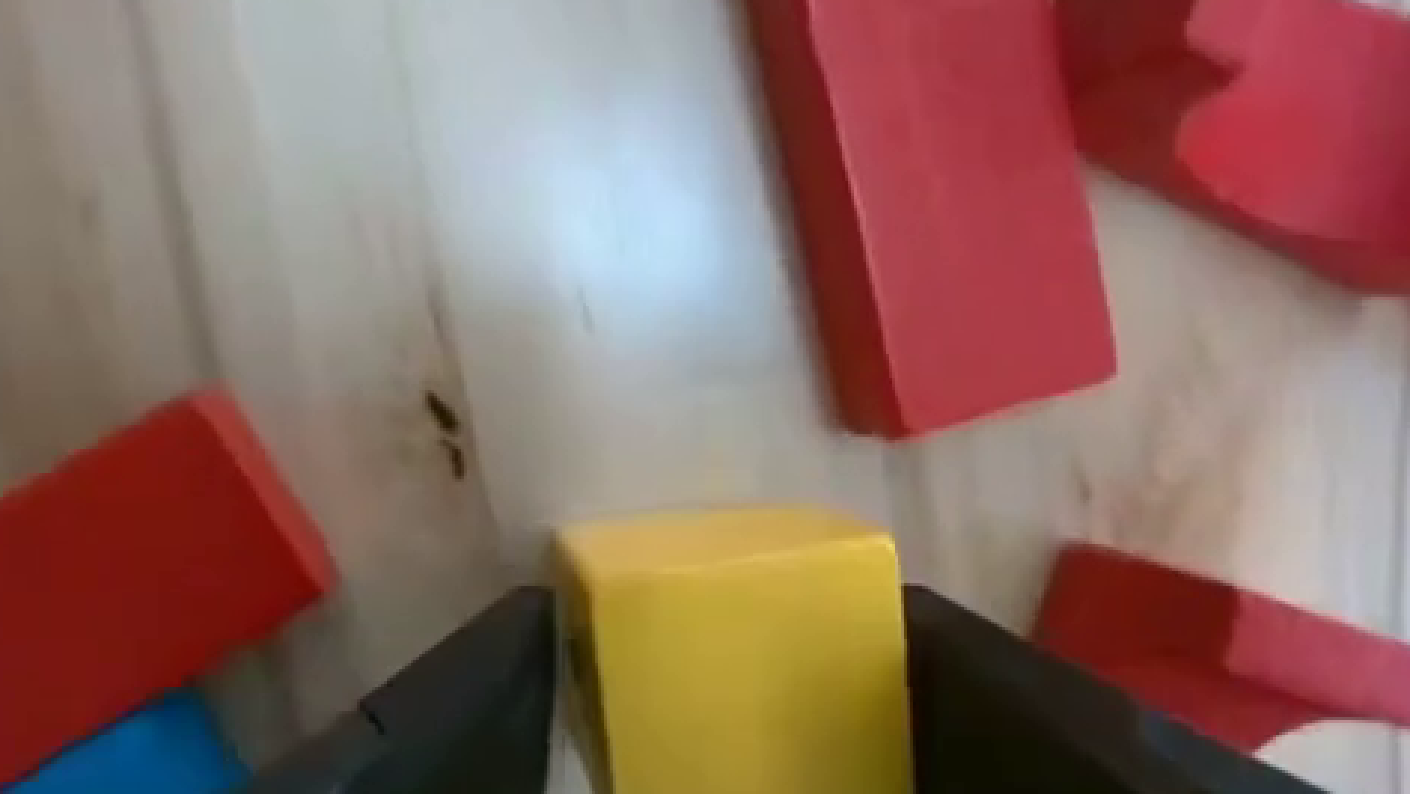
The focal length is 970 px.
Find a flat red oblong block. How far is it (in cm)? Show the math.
Location: (920, 147)
Edge pixels: (789, 188), (1069, 130)
Apparent size = √((1069 − 789)² + (188 − 130)²) = 286 px
Actual size ≈ 3.1 cm
Depth = focal length × actual size ÷ apparent size = 970 × 3.1 ÷ 286 = 10.5 cm
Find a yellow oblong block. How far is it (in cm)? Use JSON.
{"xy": [736, 676], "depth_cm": 8.7}
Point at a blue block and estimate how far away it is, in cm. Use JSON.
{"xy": [102, 768], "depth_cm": 9.5}
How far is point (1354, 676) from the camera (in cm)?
10.2
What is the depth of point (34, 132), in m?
0.102
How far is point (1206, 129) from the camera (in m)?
0.113
